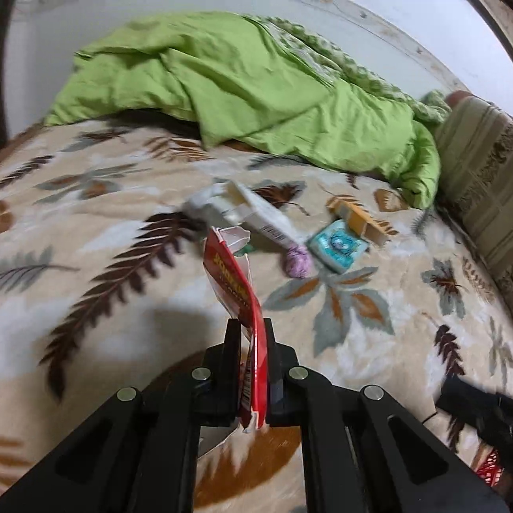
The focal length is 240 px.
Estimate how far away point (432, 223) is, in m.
0.480
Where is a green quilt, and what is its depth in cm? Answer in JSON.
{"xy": [264, 82], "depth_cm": 39.3}
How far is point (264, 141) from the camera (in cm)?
46.9
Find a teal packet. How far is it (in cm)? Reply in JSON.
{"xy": [334, 244], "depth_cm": 28.3}
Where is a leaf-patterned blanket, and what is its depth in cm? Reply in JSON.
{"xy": [73, 291], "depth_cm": 17.1}
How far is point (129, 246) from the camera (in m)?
0.221
